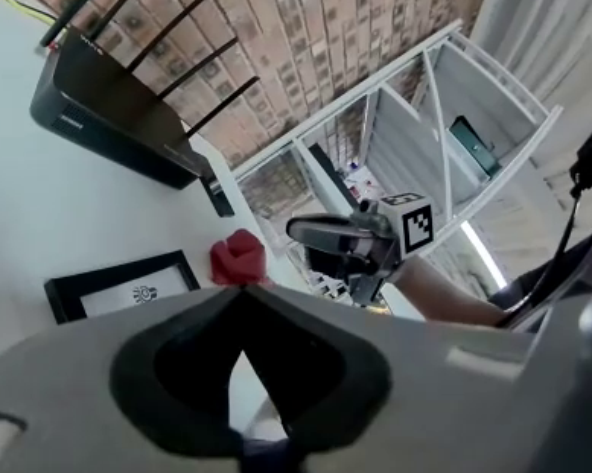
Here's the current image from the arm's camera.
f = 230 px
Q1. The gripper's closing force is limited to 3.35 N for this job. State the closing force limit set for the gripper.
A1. 3.35 N

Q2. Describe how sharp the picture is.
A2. The picture is somewhat soft and blurry, especially around the gripper in the foreground.

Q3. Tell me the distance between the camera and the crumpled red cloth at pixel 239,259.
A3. Approx. 331 millimeters

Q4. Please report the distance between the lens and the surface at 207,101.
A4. Approx. 508 millimeters

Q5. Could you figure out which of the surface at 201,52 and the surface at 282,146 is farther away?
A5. The surface at 282,146

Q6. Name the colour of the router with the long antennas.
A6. Black

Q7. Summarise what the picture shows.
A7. A gripper's view of a white surface holding a router with antennas, a black frame and a crumpled red item, with a second gripper device, a person's arm, a brick-patterned wall and white shelving beyond.

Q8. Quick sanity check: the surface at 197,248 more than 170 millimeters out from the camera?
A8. Yes

